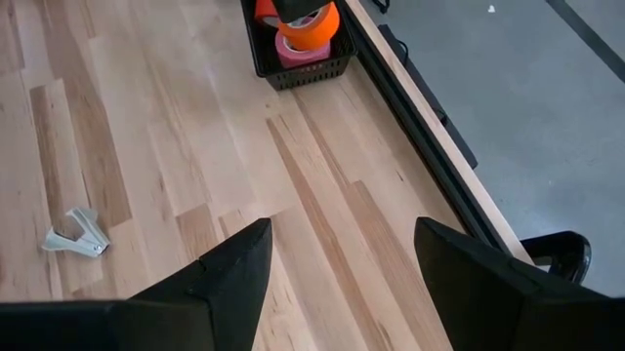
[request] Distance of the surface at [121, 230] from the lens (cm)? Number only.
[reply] 34.5
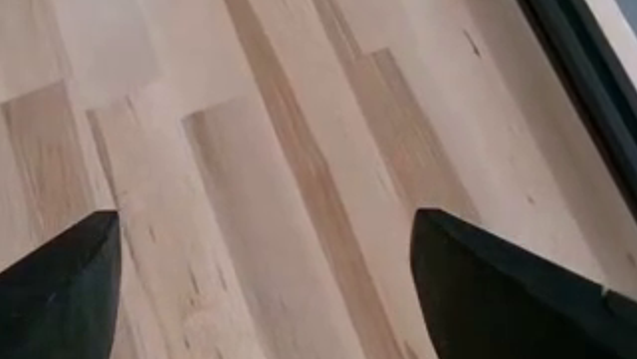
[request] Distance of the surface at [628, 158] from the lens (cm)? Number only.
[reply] 32.2
